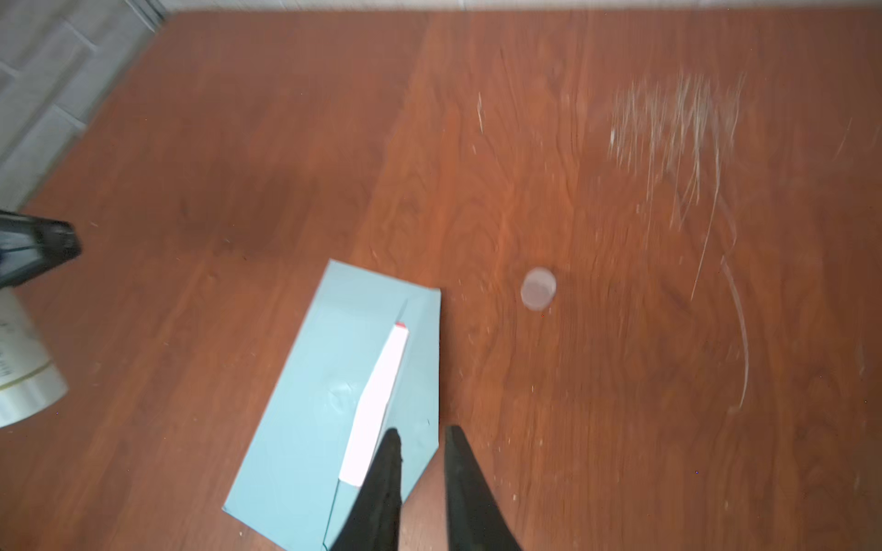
If the arm picks up objects in order from the right of the image to the left, which does it grab first, the envelope located at (311,405) or the cap located at (538,288)?
=> the cap
After rotating the image 360 degrees, does the cap located at (538,288) appear to the left of the envelope located at (311,405)?
=> no
